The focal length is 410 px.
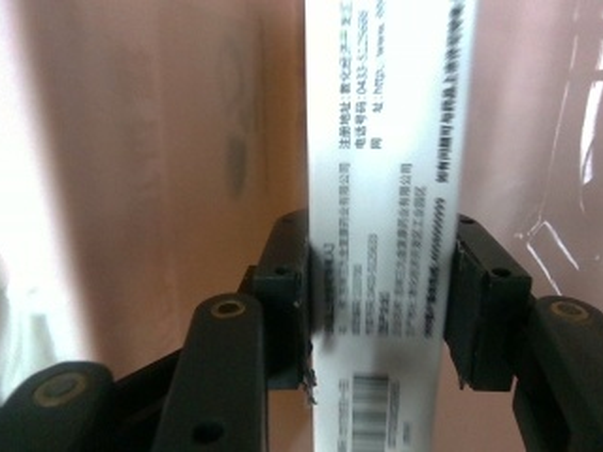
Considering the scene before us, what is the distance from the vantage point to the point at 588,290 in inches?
6.62

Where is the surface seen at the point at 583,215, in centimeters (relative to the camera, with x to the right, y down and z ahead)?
(11.5, -0.4, 15.8)

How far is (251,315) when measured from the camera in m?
0.071

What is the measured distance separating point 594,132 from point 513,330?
0.117 metres

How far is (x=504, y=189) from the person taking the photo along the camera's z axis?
0.161 meters

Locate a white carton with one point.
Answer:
(387, 189)

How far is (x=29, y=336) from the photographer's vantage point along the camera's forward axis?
0.267 m

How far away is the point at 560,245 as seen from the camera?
164 millimetres

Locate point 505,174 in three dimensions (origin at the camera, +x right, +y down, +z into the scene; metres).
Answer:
(0.083, -0.021, 0.159)

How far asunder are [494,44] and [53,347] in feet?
0.984

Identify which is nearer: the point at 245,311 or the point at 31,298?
the point at 245,311

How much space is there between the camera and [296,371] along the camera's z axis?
3.16 inches

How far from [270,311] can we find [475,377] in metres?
0.042

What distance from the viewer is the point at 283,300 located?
0.077m

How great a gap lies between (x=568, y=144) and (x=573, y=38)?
3.8cm

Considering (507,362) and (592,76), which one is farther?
(592,76)

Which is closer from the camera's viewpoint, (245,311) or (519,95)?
(245,311)

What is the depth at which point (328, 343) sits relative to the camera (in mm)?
92
